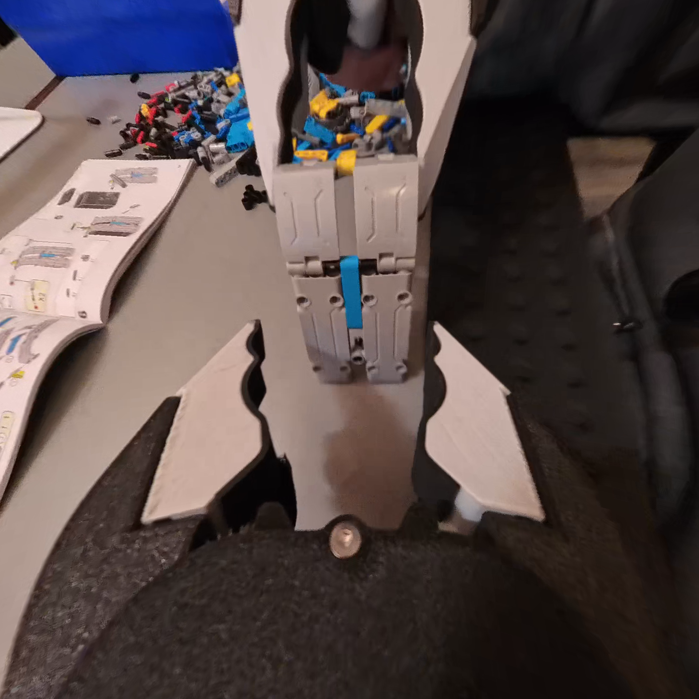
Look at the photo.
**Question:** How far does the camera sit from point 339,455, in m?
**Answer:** 0.166m

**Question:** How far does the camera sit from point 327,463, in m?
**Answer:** 0.165m

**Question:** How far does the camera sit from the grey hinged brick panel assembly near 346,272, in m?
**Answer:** 0.127m

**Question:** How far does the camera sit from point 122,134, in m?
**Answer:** 0.316m

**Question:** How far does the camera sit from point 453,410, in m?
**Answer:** 0.084m

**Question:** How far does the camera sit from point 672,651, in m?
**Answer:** 0.106m

